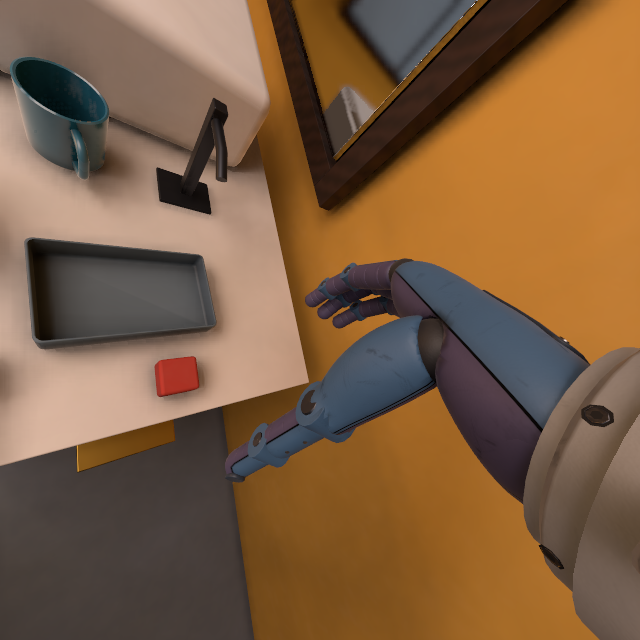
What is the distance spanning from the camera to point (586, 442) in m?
0.04

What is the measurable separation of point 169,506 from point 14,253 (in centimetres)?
108.3

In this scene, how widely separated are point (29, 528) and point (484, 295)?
4.319 feet

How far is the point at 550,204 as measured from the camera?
344 millimetres

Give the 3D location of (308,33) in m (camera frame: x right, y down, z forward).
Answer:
(-0.030, -0.744, 0.633)

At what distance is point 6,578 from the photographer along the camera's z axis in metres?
0.69

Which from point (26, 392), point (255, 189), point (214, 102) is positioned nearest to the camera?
point (26, 392)

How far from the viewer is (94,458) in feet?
1.15

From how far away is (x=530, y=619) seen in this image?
0.37 metres

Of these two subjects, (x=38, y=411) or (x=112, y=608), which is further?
(x=112, y=608)

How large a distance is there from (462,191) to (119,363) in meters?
0.60

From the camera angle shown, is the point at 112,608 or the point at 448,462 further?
the point at 112,608

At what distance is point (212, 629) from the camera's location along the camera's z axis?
3.106ft

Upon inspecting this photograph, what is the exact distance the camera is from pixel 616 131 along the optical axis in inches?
11.82

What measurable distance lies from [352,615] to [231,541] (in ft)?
2.23

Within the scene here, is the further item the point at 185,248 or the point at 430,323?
the point at 185,248

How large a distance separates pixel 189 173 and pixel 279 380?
41.1cm

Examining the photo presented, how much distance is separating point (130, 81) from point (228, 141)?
0.16 metres

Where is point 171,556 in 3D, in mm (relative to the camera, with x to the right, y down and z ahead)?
(-566, 902, 931)

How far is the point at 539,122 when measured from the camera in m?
0.35

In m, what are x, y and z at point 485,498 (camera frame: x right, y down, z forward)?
(0.278, 0.300, 0.410)

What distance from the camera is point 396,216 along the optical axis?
1.681ft

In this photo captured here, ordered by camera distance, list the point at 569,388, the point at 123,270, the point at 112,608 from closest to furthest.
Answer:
1. the point at 569,388
2. the point at 123,270
3. the point at 112,608
